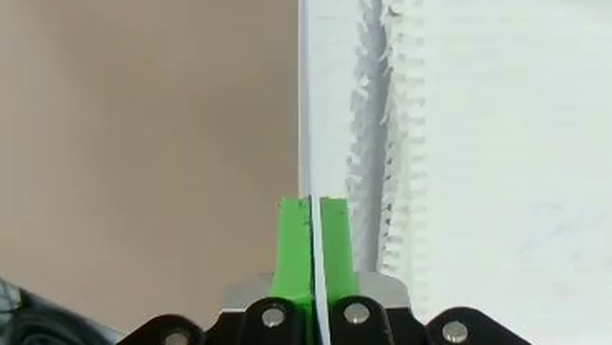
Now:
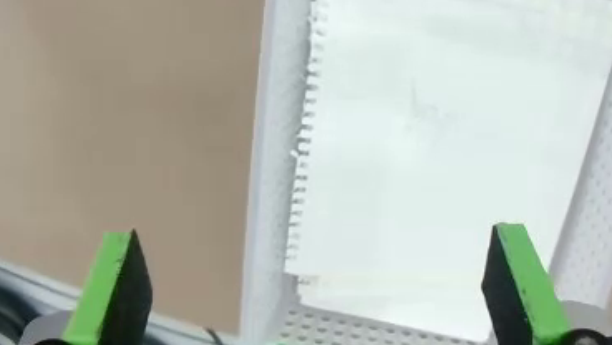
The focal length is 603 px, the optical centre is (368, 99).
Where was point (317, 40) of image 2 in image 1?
[395, 20]
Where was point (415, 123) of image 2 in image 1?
[539, 131]
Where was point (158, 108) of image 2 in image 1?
[193, 121]
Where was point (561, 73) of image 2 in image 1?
out of view
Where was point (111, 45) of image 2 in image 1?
[129, 43]
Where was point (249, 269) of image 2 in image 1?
hidden
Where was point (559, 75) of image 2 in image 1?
out of view
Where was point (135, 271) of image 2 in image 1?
on the gripper
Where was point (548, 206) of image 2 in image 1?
out of view
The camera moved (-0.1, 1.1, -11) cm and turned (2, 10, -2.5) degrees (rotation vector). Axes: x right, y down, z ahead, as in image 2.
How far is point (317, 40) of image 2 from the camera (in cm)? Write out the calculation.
In image 1: (395, 20)
Lens distortion: small
Without the rotation = (395, 20) rotated by (-2, -10, 2.5) degrees = (292, 40)
Disparity in x = 292 - 317 = -25 px
Pixels from centre = 292 - 368 = -76 px
Depth = (focal length · move right - pixels from centre · move ahead) / disparity = (603 · (-0.1) - (-76) · (-11)) / (-25) = (-60.3 - 836) / (-25) = -896.3 / (-25) = 35.9 cm
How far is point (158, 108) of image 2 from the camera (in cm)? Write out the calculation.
In image 1: (193, 121)
Lens distortion: too large to triangulate
Depth by eye ≈ 39.9 cm
